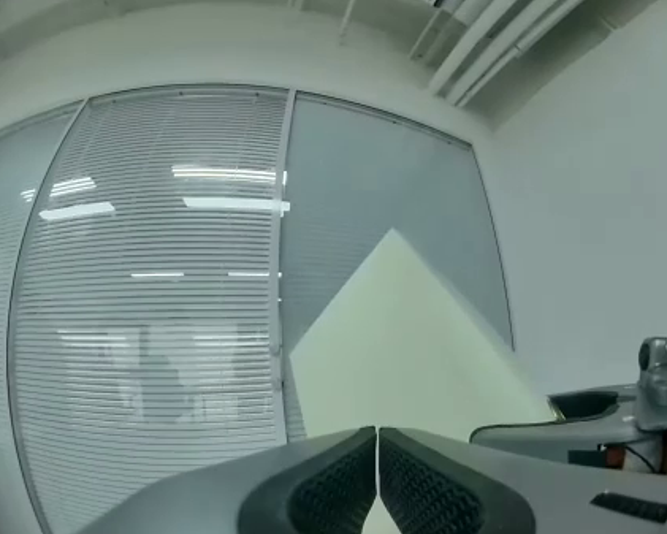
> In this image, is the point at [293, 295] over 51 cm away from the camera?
yes
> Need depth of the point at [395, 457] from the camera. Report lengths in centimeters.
around 7.4 cm
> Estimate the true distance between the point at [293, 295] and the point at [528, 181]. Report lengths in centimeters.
around 113.2 cm
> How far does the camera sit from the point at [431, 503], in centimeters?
around 4.9 cm
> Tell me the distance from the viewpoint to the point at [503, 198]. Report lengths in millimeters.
around 1015 mm
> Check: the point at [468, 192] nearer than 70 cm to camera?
no
